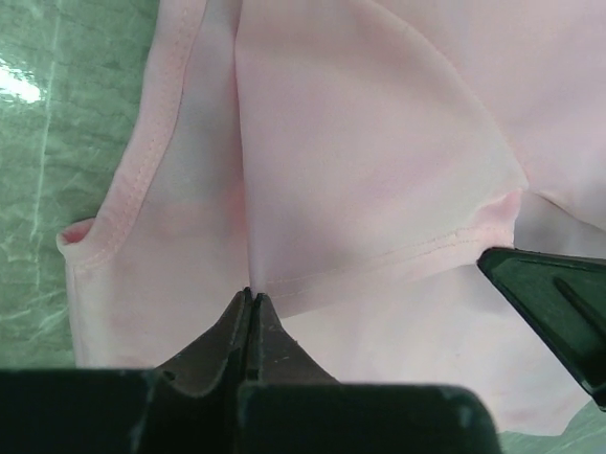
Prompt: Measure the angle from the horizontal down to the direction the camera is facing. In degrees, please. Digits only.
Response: 51

